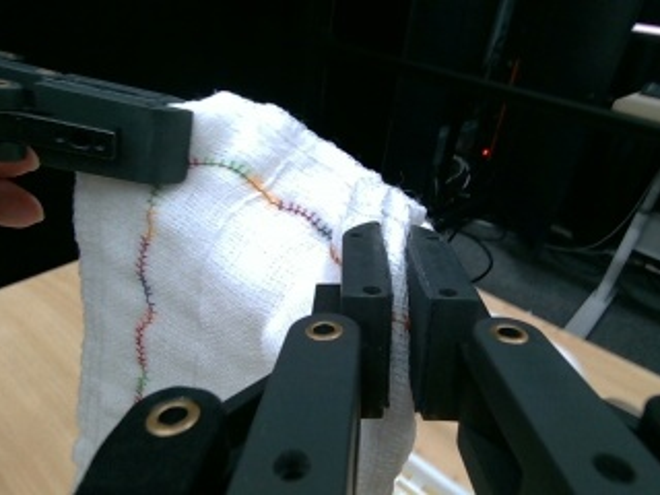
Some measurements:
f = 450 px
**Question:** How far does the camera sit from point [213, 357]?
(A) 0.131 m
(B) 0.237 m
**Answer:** A

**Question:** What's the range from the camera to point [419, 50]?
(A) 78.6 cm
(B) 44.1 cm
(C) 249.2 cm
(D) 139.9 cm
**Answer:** D

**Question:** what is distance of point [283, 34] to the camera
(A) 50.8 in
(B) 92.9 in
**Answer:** A

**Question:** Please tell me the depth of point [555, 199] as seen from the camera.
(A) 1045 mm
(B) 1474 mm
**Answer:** B

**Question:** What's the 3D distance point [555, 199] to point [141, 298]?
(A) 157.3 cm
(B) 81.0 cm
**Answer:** A

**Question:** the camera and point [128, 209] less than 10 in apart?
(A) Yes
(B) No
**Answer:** A

